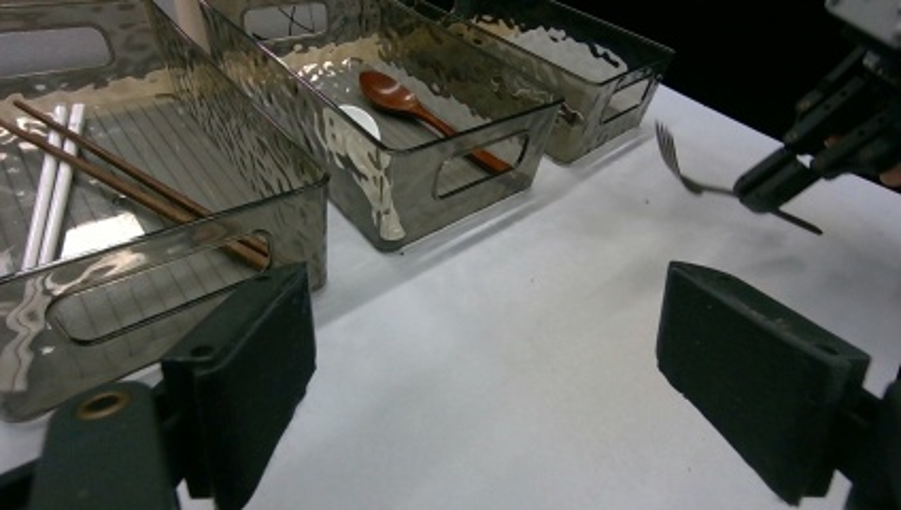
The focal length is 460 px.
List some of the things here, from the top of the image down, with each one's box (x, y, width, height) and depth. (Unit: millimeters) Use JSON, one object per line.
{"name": "gray transparent plastic bin", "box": [0, 0, 327, 421], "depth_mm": 245}
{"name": "gray transparent plastic bin", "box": [202, 0, 359, 251], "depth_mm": 256}
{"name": "gray transparent plastic bin", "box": [429, 0, 245, 164], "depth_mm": 488}
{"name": "brown wooden spoon", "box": [359, 70, 151, 102], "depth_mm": 405}
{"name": "brown wooden chopstick", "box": [13, 100, 255, 157], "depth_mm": 282}
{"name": "white chopstick", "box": [21, 104, 47, 166], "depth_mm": 292}
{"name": "white chopstick", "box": [38, 104, 47, 160], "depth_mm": 328}
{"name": "brown wooden chopstick", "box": [0, 119, 268, 151], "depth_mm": 263}

